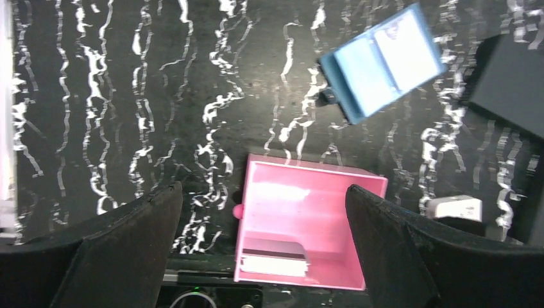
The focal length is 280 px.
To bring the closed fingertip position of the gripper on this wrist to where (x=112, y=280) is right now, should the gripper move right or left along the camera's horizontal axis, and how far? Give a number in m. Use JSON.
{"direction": "left", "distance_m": 0.045}

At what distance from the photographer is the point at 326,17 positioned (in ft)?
1.22

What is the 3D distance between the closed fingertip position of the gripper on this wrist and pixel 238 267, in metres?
0.22

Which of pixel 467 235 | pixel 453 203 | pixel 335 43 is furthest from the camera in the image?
pixel 453 203

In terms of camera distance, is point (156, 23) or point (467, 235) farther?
point (156, 23)

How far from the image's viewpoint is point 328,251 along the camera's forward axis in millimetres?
417

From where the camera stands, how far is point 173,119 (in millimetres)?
372

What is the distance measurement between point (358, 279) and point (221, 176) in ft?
0.76

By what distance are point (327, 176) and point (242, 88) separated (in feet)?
0.56

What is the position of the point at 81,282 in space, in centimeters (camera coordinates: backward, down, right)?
(-7.0, 3.2, -4.8)

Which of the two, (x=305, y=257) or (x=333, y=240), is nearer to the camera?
(x=305, y=257)

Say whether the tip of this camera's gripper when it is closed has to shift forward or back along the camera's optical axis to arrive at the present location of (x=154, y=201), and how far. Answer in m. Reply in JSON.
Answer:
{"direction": "back", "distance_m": 0.034}

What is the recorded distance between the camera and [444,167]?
42.1 cm

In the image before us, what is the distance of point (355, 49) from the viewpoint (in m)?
0.37

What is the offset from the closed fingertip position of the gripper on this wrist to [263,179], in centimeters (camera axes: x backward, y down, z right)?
(-24.3, 1.5, -0.3)

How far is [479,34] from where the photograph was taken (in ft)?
1.30

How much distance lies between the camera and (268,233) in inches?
15.92

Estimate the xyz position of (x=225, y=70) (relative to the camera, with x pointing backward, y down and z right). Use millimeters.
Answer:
(-370, -115, -55)

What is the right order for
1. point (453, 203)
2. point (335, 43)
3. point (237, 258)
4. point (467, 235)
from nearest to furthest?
point (467, 235)
point (237, 258)
point (335, 43)
point (453, 203)

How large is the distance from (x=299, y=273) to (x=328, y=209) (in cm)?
10.1

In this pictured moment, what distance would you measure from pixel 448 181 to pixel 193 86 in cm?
40.5

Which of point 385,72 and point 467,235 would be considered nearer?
point 467,235

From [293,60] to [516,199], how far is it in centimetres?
42.2

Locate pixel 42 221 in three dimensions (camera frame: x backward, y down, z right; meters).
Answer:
(-0.375, 0.089, -0.308)

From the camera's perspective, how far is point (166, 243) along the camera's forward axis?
0.425 ft

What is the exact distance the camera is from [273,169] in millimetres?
390

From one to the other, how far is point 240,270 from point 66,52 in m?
0.36
